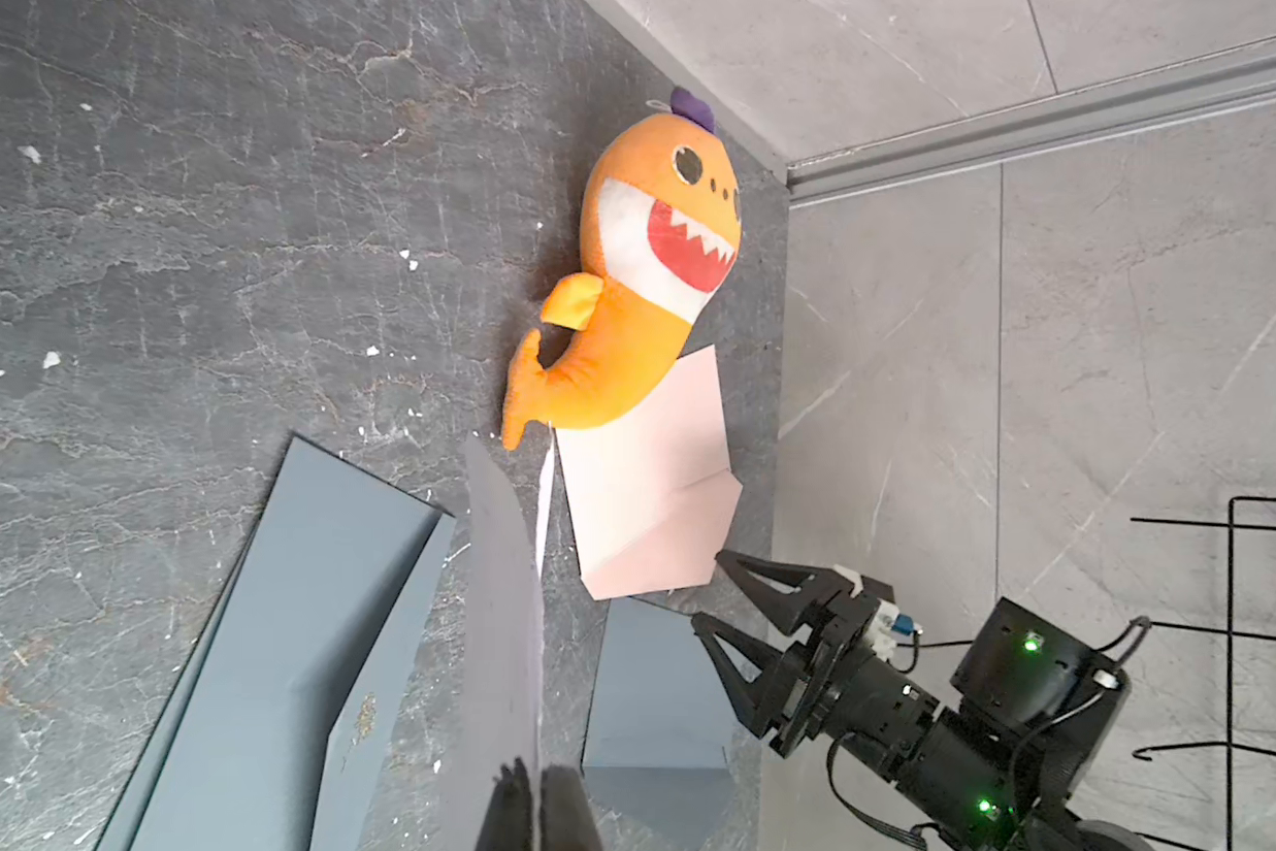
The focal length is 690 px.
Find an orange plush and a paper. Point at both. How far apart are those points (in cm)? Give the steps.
Orange plush: pixel (658, 206), depth ≈ 41.3 cm
Paper: pixel (658, 722), depth ≈ 54.5 cm
Gap in the image plane ≈ 34.2 cm
Depth gap = 54.5 − 41.3 = 13.2 cm
Distance = √(gap in the image plane² + depth gap²) = √(34.2² + 13.2²) = 36.7 cm
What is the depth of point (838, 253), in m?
0.78
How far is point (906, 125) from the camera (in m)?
0.69
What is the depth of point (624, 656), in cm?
51.3
